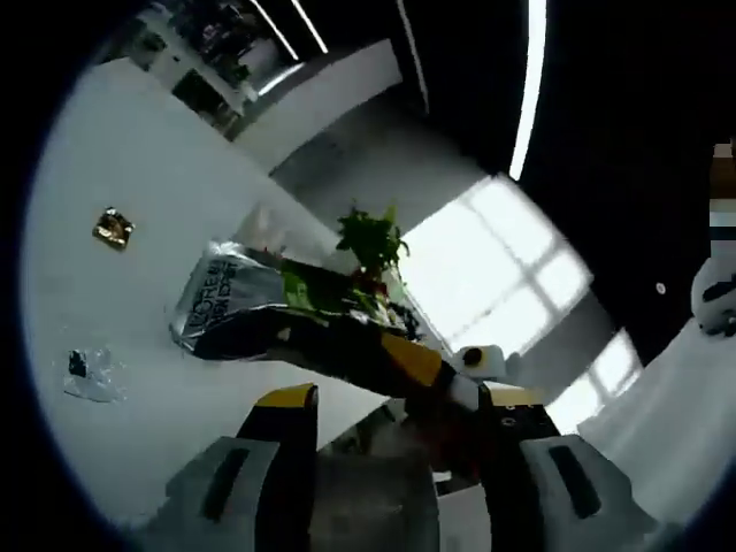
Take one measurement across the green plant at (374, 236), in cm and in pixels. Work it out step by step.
Physical size ≈ 31.5 cm
Edges: (350, 211), (397, 260)
Size in the image = √((397 - 350)² + (260 - 211)²) = 68 px
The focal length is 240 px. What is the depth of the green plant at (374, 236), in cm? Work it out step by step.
Depth = focal length × physical size / size in the image = 240 × 31.5 / 68 = 111.2 cm
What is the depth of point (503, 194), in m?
2.436
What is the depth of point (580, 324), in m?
1.952
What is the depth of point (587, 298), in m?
1.985
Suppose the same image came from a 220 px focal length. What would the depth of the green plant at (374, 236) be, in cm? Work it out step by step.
Depth = focal length × physical size / size in the image = 220 × 31.5 / 68 = 101.9 cm
